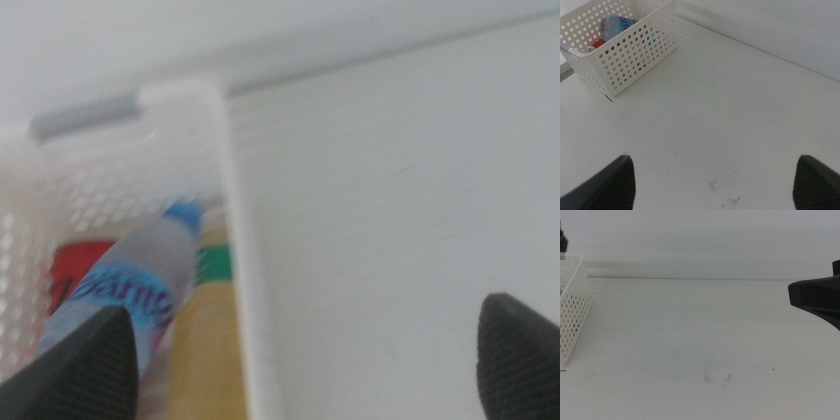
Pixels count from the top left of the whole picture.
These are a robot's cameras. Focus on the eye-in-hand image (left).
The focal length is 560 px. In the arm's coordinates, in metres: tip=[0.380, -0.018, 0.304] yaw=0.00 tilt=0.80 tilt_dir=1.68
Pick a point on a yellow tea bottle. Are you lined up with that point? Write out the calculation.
Yellow tea bottle: at (208, 345)
Where the gripper would land if lowered straight down: (352, 417)
Gap right in the picture ≈ -0.086 m
Gap up in the picture ≈ 0.043 m
Picture right, in the arm's axes = (cos(yaw), sin(yaw)) = (cos(0.00), sin(0.00)) = (1.000, 0.000)
Picture up, in the arm's axes = (-sin(yaw), cos(yaw)) = (0.000, 1.000)
Move = gap right · picture right + gap up · picture up = -0.086 · (1.000, 0.000) + 0.043 · (0.000, 1.000) = (-0.086, 0.043) m
Goal = tip + move = (0.380, -0.018) + (-0.086, 0.043) = (0.294, 0.025) m
Distance to move = √((-0.086)² + 0.043²) = 0.096 m
Lined up (within 0.02 m)? 0.096 ≥ 0.02, so no
